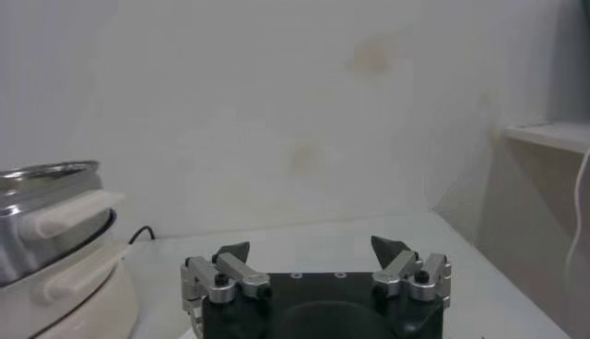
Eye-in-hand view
Which is further off, the spot at pixel (x=201, y=50) or the spot at pixel (x=538, y=321)? -> the spot at pixel (x=201, y=50)
What is the direct line distance between the spot at pixel (x=201, y=50) and the spot at pixel (x=260, y=53) (centimeters)? -> 10.9 cm
What depth would a depth sensor at the camera report for the spot at pixel (x=248, y=44) (centimeters)? -> 55.0 cm
